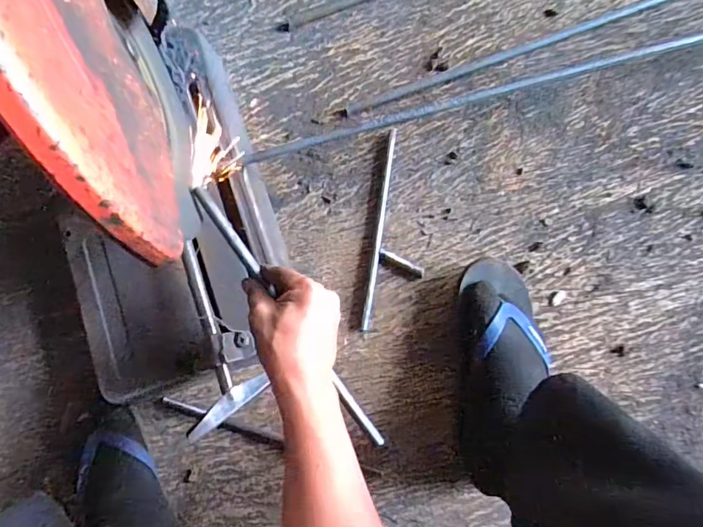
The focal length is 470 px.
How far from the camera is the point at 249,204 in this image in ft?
1.887

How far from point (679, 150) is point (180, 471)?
2.534 ft

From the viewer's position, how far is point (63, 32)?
0.814 ft

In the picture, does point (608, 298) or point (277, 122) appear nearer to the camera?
point (608, 298)

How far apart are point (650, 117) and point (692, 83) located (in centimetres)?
7.1

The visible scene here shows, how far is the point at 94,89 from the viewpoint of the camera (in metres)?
0.262

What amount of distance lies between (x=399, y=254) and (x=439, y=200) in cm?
9.1

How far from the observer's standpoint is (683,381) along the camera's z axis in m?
0.582

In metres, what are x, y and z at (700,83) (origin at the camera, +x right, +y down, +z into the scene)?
(0.459, -0.237, 0.626)

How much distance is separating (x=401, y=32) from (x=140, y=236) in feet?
1.768

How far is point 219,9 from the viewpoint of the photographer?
691mm

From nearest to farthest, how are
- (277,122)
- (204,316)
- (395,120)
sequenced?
(204,316) < (395,120) < (277,122)

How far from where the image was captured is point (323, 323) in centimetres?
40.3

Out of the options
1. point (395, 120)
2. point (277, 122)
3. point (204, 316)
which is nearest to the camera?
point (204, 316)

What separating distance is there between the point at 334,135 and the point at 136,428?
457 mm

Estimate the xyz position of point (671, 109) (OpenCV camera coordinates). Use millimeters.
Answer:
(421, -203, 624)

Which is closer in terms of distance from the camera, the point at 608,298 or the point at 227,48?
the point at 608,298

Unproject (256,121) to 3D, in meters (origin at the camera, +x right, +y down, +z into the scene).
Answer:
(-0.137, -0.204, 0.667)

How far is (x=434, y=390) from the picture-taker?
60.2cm

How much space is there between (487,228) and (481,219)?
0.046 ft

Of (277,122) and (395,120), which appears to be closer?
(395,120)

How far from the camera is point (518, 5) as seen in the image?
66.1 centimetres

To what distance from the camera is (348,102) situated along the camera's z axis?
0.659 meters
